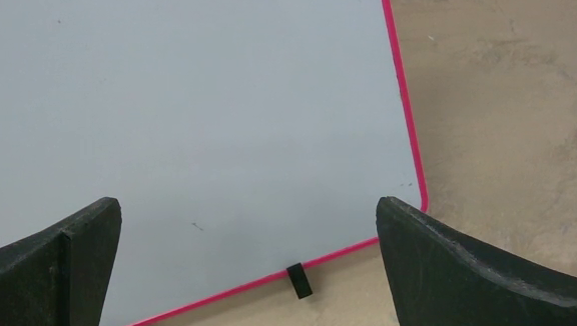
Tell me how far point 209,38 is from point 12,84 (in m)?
0.132

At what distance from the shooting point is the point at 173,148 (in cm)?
30.6

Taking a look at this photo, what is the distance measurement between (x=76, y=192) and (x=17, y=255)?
22.9 cm

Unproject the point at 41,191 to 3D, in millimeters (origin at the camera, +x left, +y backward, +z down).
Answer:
(173, -290, 20)

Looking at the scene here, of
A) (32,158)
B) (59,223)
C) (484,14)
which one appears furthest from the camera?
(484,14)

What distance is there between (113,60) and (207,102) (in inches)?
2.68

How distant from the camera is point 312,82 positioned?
31.5 centimetres

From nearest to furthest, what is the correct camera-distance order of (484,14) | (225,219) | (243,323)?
(225,219) → (243,323) → (484,14)

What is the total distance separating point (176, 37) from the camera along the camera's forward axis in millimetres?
283

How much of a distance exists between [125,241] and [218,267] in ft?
0.250

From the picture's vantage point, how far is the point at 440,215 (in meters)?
0.405

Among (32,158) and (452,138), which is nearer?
(32,158)

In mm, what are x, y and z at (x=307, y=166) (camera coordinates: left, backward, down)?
(-13, -336, 3)

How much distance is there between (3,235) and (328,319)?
0.261 metres

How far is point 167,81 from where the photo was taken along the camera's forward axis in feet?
0.953

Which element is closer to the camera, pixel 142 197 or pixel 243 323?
pixel 142 197

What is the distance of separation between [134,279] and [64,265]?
251 mm

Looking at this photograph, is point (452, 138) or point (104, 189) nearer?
point (104, 189)

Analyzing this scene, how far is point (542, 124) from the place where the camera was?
443 millimetres

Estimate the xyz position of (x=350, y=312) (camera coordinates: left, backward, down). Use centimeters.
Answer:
(-5.1, -36.9, 12.5)

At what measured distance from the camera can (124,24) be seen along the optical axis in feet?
0.896

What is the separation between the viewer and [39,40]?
264 mm

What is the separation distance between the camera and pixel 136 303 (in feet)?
1.118
